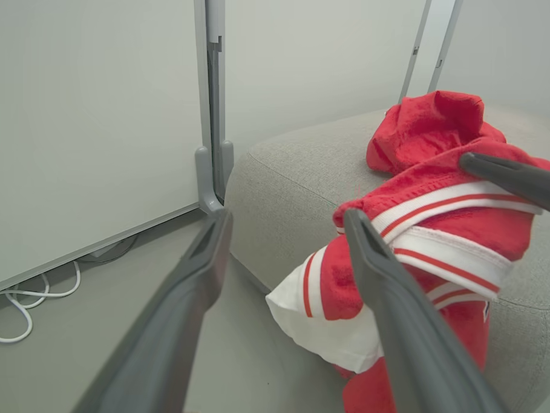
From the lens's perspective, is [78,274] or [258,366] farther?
[78,274]

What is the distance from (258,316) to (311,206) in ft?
1.084

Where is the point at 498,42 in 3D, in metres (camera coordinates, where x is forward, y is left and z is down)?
(1.050, -0.885, -0.649)

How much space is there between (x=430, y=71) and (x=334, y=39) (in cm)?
68.4

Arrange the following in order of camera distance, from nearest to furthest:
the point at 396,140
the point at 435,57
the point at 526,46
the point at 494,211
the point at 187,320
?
the point at 187,320
the point at 494,211
the point at 396,140
the point at 526,46
the point at 435,57

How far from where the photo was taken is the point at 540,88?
98.3 centimetres

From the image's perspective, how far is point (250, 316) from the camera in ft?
2.096

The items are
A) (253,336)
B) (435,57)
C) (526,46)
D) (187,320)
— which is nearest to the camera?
(187,320)

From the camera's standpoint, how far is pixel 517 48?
1002 millimetres

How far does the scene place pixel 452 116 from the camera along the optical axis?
0.377 meters

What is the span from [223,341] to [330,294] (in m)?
0.490

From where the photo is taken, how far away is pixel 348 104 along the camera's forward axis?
113.6 centimetres

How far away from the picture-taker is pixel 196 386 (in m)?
0.518

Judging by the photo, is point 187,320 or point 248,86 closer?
point 187,320

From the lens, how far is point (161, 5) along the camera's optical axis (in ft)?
1.854

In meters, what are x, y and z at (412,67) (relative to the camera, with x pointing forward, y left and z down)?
(1.351, -0.668, -0.676)

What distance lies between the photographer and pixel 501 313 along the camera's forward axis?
0.893 feet

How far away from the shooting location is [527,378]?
26.8 cm

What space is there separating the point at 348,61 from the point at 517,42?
2.168 feet

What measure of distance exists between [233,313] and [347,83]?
0.887 m

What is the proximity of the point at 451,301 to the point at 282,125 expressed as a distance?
0.855 meters

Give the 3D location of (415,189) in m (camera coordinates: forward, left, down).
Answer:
(0.163, -0.081, -0.010)

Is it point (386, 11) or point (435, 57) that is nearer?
point (386, 11)
